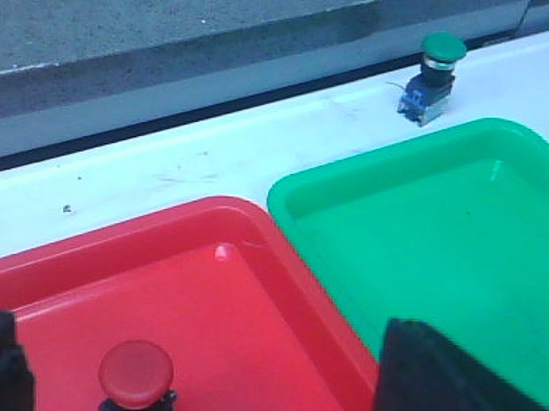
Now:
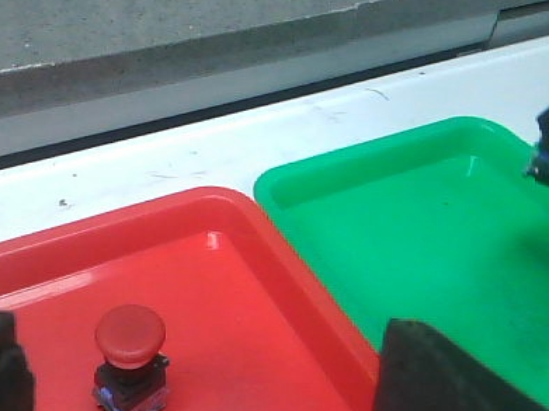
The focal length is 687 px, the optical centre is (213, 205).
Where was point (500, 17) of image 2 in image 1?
[531, 4]
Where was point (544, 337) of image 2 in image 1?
out of view
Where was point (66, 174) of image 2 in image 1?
[71, 177]
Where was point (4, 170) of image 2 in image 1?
[6, 171]
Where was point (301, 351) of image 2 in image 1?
[314, 378]
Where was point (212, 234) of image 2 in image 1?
[223, 247]
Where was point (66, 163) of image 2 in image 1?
[71, 164]
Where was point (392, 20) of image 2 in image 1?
[416, 10]
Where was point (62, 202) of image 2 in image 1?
[66, 208]
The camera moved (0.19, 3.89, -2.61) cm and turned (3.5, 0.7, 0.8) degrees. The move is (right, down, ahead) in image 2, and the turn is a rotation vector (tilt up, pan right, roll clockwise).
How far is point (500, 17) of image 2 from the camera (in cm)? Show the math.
Match in image 1: (531, 4)
Lens distortion: small
Without the rotation = (531, 4) rotated by (-3.5, -0.7, -0.8) degrees = (513, 46)
Shift in y = 46 − 17 = 29 px
Pixels from centre = 46 − 205 = -159 px
Depth = (focal length × move down − pixels from centre × move ahead) / shift = (687 × 3.89 − (-159) × (-2.61)) / 29 = (2672.43 − 414.99) / 29 = 2257.44 / 29 = 77.8 cm
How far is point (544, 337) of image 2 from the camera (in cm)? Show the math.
Match in image 1: out of view, so can't triangulate
Depth by eye ≈ 48.2 cm
